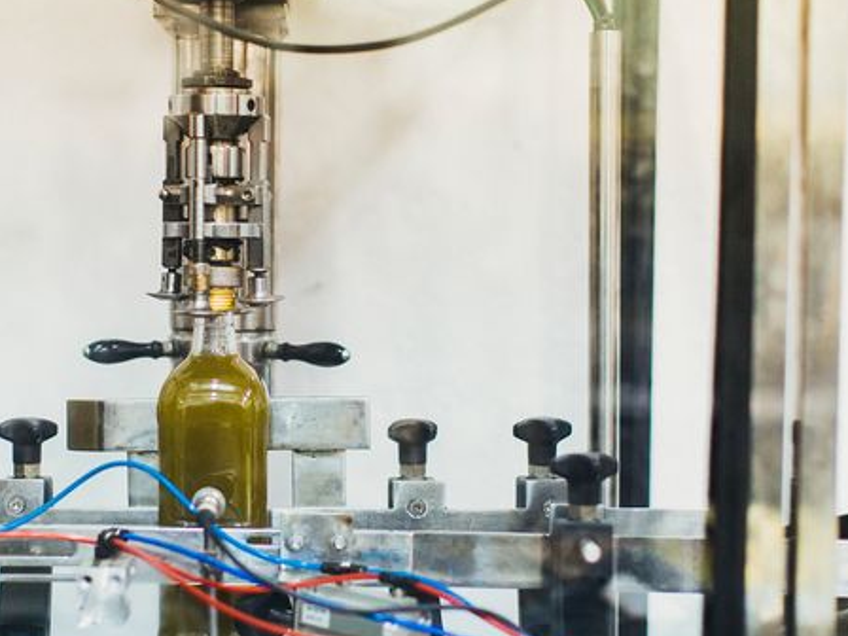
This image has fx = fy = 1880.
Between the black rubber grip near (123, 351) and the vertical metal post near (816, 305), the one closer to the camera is the vertical metal post.
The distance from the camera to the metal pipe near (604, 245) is 6 feet.
